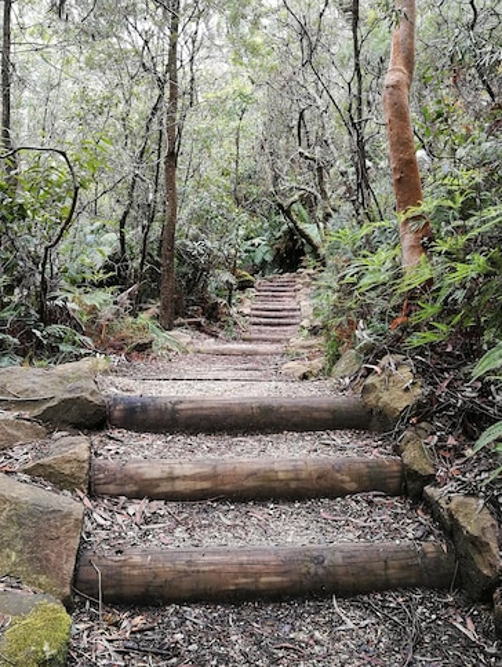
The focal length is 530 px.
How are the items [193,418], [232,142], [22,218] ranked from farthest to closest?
[232,142] > [22,218] > [193,418]

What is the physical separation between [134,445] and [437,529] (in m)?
1.59

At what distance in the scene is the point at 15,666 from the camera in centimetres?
165

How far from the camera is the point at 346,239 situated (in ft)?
16.6

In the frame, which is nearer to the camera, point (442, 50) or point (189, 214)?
point (442, 50)

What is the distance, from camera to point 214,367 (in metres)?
5.84

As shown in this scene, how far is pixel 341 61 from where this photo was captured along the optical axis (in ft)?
31.2

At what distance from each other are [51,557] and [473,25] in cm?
444

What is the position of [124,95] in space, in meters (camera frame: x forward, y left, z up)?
(7.07, 1.72, 3.25)

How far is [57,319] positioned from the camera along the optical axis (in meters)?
4.13

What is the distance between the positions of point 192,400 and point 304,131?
11526 mm

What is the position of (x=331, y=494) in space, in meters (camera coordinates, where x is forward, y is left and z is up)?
(2.74, -0.41, -0.81)

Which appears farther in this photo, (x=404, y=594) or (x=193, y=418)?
(x=193, y=418)

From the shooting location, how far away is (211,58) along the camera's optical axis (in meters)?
8.35

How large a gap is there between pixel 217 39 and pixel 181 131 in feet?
5.29

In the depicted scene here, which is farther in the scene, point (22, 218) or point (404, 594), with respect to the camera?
point (22, 218)

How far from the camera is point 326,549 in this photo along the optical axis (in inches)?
90.9

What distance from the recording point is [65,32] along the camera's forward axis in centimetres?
540

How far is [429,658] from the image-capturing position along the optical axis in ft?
6.46

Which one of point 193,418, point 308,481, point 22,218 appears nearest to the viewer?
point 308,481

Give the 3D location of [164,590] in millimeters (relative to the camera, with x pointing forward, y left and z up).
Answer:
(2152, 344, -1020)

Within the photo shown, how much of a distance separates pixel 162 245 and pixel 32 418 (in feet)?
17.9

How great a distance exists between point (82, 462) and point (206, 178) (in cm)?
815
